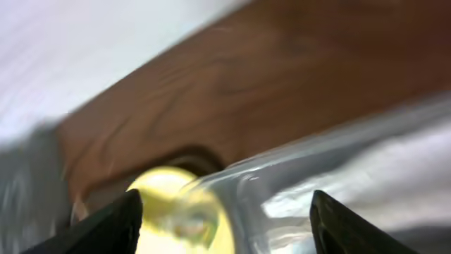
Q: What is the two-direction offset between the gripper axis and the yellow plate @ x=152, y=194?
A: You'd move 10.4 cm left and 15.7 cm down.
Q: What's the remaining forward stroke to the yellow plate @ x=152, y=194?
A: Looks like 18.8 cm.
